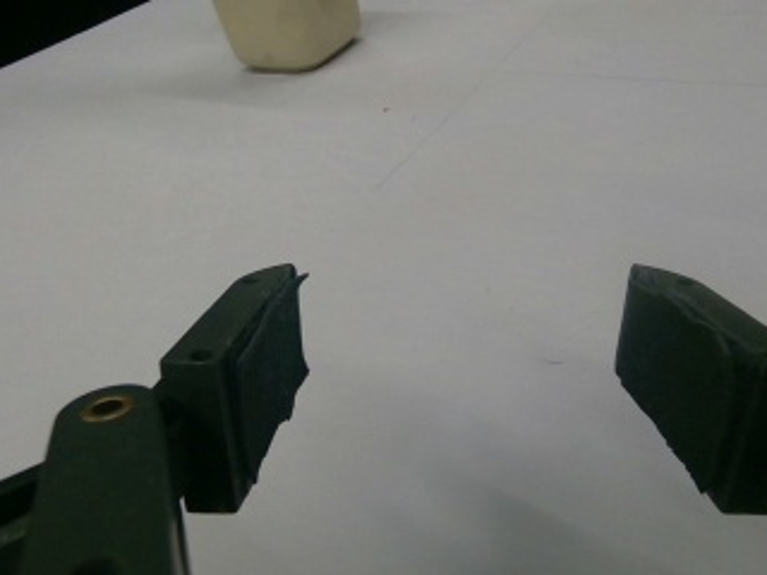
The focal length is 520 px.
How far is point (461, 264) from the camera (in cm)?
19.5
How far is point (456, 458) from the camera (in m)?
0.14
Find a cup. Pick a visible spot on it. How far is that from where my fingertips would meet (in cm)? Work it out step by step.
Where the fingertips would meet: at (459, 317), depth ≈ 11.2 cm
Cup: at (284, 29), depth ≈ 34.1 cm
Ahead = object depth - fingertip depth = 34.1 - 11.2 = 22.9 cm
Right of the fingertips ≈ -9.7 cm
Down from the fingertips ≈ -17.5 cm
Straight-line distance = √(ahead² + right² + down²) = √(22.9² + (-9.7)² + (-17.5)²) = 30.4 cm
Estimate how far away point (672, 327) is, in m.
0.08
